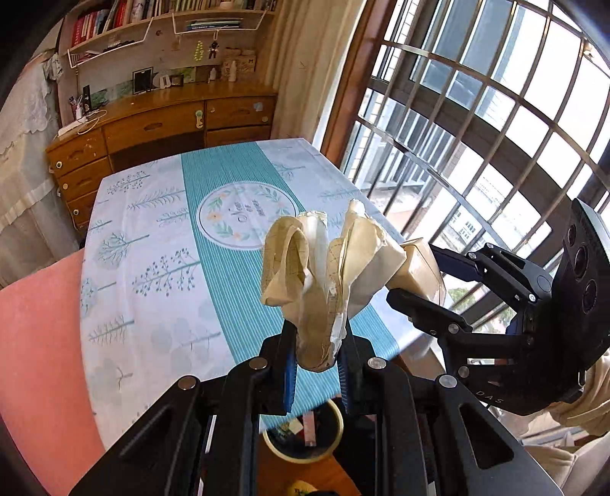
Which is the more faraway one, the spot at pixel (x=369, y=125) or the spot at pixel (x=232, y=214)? spot at pixel (x=369, y=125)
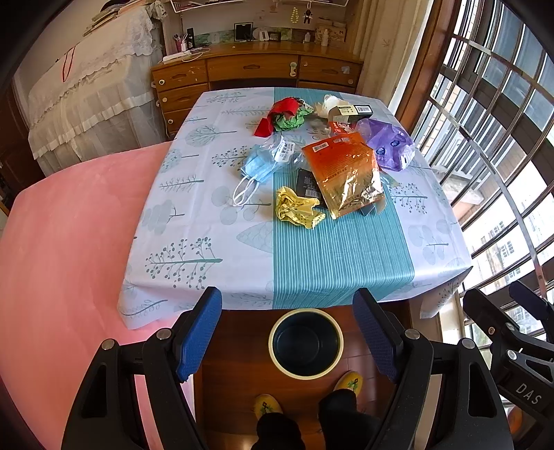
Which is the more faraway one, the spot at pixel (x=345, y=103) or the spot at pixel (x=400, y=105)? spot at pixel (x=400, y=105)
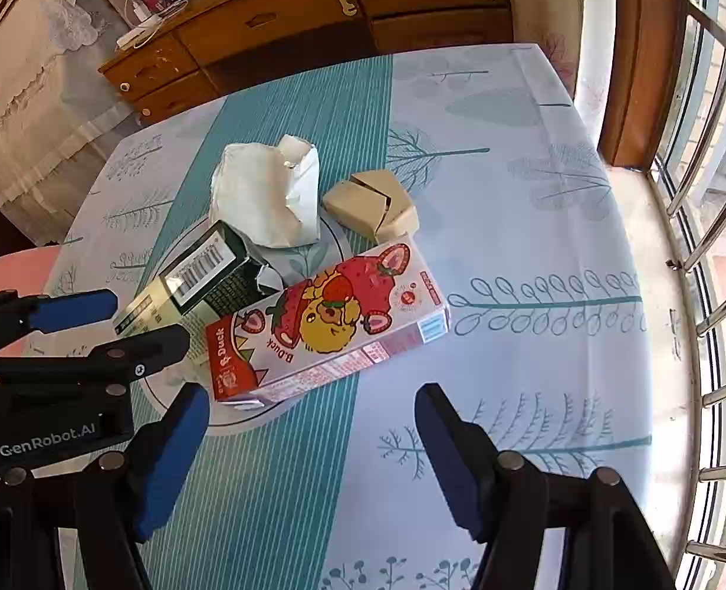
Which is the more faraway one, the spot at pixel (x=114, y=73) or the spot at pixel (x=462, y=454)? spot at pixel (x=114, y=73)
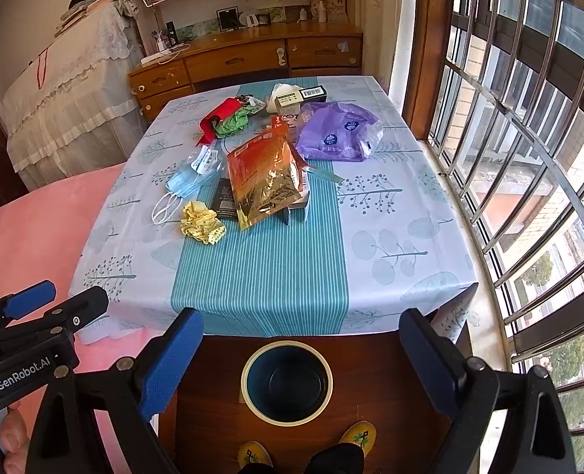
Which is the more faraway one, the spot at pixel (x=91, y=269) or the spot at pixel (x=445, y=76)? spot at pixel (x=445, y=76)
